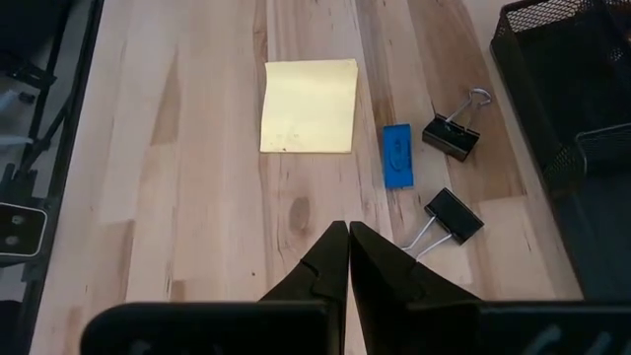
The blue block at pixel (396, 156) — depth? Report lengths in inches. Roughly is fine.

Looks like 9 inches.

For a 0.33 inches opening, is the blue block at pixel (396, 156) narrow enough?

no

